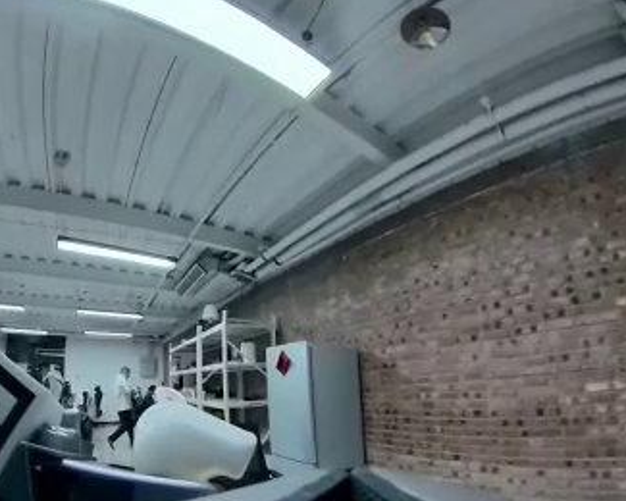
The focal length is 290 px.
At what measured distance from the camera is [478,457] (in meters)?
1.226

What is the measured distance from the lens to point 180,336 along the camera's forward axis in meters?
5.150

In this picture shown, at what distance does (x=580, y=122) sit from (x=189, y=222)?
3.166 metres

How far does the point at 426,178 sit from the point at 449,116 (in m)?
0.473

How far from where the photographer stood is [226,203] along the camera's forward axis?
8.965 ft

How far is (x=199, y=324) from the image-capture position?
11.367ft

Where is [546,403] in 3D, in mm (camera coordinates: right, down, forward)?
(1201, 738, 1071)

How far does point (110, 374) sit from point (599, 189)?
697.6cm

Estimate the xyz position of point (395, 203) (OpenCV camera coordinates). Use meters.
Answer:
(0.592, -0.357, 2.102)

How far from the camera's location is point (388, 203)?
211.1 centimetres

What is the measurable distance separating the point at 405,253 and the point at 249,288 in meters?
2.399

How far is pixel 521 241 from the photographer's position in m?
1.442

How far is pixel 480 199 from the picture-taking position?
1.719m

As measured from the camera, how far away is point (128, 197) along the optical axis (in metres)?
2.480

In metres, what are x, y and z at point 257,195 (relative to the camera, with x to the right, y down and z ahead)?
(-0.495, -0.492, 2.657)

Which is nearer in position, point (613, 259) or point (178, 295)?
point (613, 259)

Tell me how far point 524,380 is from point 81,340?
660.0cm

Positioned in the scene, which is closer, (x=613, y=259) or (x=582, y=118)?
(x=613, y=259)

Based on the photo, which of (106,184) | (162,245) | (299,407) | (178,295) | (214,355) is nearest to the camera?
(299,407)

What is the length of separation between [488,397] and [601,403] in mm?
621

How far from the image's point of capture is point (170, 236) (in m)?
2.779

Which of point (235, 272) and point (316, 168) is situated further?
point (235, 272)

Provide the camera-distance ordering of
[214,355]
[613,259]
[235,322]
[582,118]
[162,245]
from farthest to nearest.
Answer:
[214,355] → [162,245] → [235,322] → [582,118] → [613,259]
